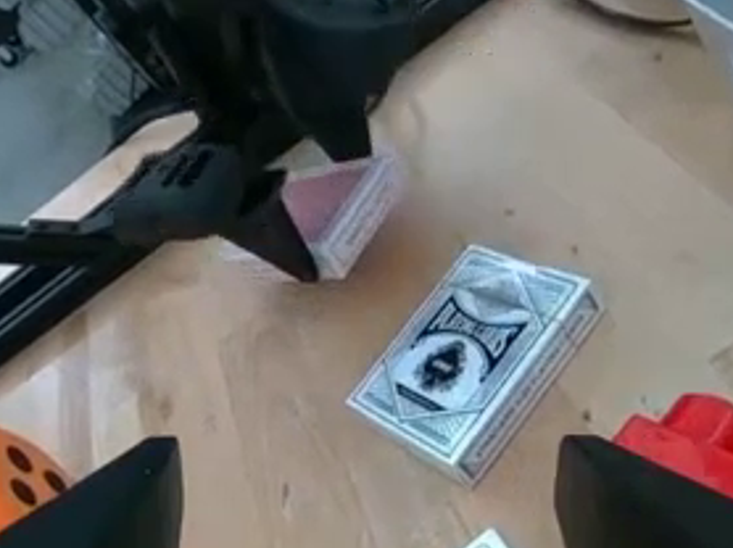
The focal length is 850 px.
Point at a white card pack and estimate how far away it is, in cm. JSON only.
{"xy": [449, 393], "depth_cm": 33.2}
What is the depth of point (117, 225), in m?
0.347
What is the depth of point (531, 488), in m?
0.308
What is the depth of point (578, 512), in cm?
9.8
